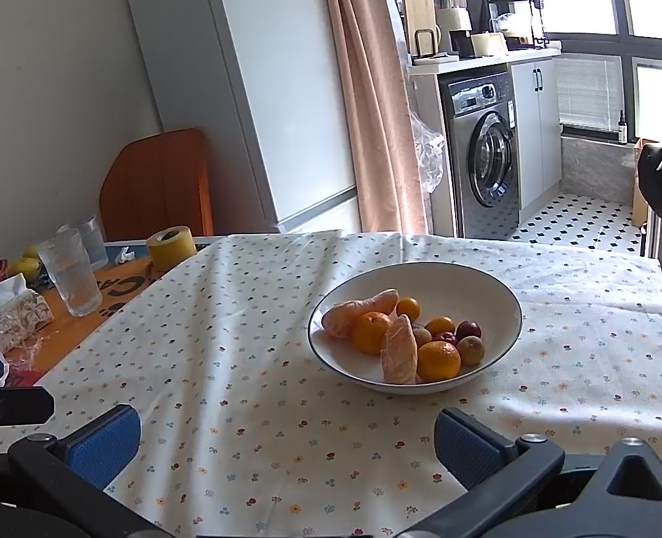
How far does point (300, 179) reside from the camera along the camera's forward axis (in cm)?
129.5

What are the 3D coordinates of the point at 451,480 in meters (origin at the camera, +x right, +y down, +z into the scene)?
(0.090, 0.150, 0.300)

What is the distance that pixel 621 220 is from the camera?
221.0 cm

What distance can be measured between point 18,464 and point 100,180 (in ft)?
5.043

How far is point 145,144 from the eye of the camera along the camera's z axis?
4.557 ft

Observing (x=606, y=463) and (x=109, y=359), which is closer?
(x=606, y=463)

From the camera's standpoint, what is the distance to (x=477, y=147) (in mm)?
1853

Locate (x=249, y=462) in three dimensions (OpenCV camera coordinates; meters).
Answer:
(-0.065, 0.158, 0.348)

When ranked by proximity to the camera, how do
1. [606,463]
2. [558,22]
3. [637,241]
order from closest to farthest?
[606,463] → [637,241] → [558,22]

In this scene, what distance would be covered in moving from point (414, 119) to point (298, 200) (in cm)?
57.7

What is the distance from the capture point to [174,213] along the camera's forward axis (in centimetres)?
129.5

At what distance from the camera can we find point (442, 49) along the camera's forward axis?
1.919 meters

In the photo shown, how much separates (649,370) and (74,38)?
1.647 metres

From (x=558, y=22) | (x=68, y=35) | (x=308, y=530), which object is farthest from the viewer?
(x=558, y=22)

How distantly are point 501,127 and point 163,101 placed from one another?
1466mm

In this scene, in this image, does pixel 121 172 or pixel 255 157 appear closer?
pixel 255 157

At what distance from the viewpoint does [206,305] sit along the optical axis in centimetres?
57.0

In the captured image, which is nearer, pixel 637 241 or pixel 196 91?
pixel 196 91

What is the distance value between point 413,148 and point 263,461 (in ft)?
4.254

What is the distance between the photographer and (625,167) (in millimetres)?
2303

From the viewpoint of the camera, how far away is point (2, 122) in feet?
3.597

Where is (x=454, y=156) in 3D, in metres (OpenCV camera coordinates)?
(0.496, -0.451, 1.759)

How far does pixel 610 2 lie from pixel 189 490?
116.92 inches
